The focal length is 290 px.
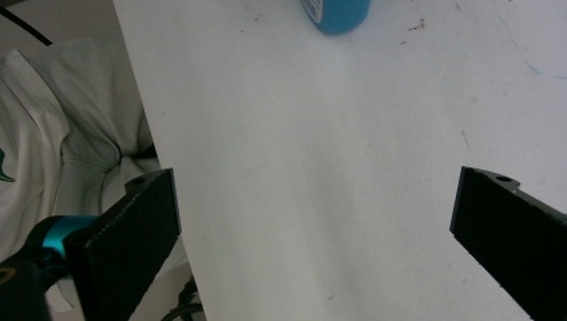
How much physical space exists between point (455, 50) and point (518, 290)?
0.212 meters

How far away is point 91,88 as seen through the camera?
15.46 inches

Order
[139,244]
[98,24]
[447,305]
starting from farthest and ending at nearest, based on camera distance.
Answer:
1. [98,24]
2. [447,305]
3. [139,244]

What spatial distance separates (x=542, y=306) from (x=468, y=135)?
184mm

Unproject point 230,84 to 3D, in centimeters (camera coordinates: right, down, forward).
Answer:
(-4.5, -6.5, 25.0)

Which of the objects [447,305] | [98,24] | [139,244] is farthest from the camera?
[98,24]

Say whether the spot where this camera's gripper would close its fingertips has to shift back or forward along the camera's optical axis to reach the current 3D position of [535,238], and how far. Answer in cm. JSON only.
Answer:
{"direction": "back", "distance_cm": 4.6}

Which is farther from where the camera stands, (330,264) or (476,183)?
(330,264)

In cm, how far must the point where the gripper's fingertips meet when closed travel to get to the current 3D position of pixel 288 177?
12.4

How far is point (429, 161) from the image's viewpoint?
223 millimetres

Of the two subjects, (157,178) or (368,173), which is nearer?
(157,178)

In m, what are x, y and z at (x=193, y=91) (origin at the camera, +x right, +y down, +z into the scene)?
(-0.079, -0.060, 0.254)

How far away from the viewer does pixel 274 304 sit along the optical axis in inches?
8.97

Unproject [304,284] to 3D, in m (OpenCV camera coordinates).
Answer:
(0.016, 0.097, 0.227)

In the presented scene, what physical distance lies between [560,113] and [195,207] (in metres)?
0.291

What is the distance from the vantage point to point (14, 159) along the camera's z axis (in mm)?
324

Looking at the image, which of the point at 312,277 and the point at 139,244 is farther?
the point at 312,277

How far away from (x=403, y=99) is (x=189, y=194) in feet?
0.628

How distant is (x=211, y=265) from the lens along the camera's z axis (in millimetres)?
237

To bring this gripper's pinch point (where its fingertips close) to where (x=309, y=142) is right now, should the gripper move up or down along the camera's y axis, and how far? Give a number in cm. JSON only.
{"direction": "up", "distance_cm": 2.1}

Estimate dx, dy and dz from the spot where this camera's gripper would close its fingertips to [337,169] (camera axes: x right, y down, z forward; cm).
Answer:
(3.4, 0.1, 11.9)

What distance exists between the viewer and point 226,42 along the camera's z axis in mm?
254

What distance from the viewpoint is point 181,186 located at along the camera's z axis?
0.247m

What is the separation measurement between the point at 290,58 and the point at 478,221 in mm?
197

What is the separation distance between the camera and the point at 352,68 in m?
0.238

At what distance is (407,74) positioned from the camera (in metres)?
0.232
